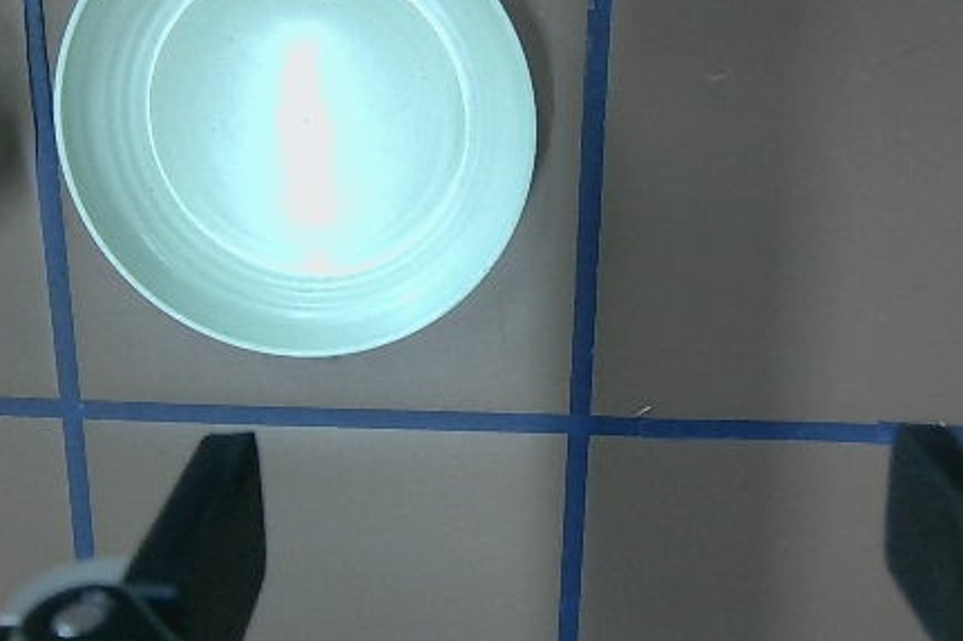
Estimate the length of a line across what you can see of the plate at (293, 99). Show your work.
Actual size ≈ 19.6 cm
Opposite edges: (56, 118), (535, 118)
Size in the image = 535 − 56 = 479 px
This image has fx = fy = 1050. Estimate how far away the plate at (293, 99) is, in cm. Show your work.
Distance = focal length × actual size / size in the image = 1050 × 19.6 / 479 = 43.0 cm
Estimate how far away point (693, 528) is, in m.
0.500
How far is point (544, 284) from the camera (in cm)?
46.8
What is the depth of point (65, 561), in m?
0.515
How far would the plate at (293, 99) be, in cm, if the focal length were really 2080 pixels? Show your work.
Distance = focal length × actual size / size in the image = 2080 × 19.6 / 479 = 85.1 cm
